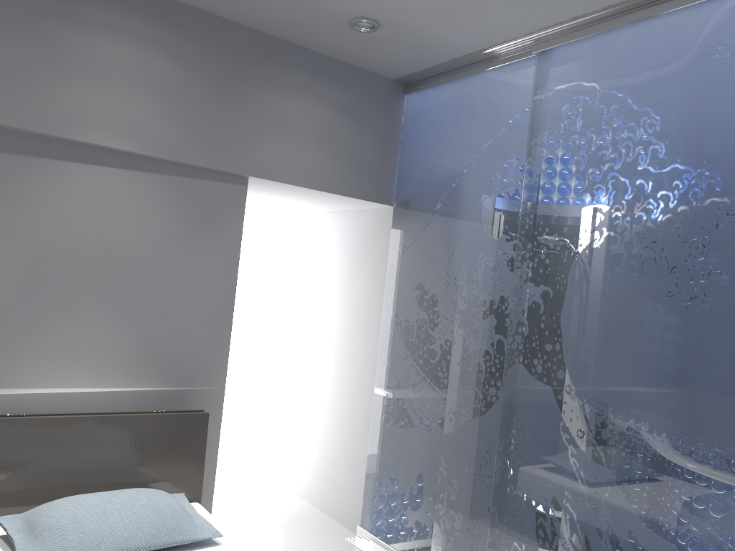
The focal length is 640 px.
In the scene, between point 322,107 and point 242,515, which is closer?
point 322,107

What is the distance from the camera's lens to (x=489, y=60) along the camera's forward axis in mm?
3277

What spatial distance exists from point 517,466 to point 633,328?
83 cm

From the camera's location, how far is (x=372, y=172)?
376cm

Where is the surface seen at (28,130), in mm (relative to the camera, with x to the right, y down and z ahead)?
(-1427, -612, 2679)

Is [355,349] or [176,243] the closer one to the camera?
[176,243]

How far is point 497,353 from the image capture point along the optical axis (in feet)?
9.97

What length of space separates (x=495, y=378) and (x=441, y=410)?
42cm

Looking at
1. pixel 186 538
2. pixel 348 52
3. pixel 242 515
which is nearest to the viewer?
pixel 186 538

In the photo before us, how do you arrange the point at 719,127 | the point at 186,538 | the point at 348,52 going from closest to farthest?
1. the point at 719,127
2. the point at 186,538
3. the point at 348,52

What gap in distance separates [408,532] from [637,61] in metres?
2.57

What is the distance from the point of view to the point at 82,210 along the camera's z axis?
9.39 feet

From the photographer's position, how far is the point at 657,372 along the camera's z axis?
7.75ft

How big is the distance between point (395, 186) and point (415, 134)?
335mm

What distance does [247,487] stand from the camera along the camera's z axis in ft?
14.8

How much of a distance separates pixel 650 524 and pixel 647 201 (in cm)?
121

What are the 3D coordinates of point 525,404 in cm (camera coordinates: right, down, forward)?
(71, 58, 284)

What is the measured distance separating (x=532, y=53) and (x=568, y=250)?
983 millimetres

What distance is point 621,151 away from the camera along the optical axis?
8.45 feet

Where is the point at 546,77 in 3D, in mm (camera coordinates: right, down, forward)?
(825, -911, 2931)

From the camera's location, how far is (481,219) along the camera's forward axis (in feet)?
10.5

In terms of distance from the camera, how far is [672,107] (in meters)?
2.42

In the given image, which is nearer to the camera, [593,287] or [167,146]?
[593,287]
